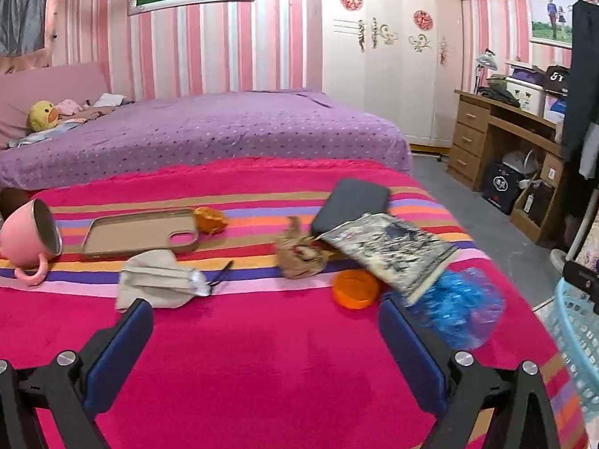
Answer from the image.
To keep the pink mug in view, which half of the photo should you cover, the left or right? right
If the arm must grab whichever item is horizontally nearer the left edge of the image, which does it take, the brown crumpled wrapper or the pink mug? the pink mug
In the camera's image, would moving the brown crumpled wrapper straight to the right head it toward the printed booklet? yes
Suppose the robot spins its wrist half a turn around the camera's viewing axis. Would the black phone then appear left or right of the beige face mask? left
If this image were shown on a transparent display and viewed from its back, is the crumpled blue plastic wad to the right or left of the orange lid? left
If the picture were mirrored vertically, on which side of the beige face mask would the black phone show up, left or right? right
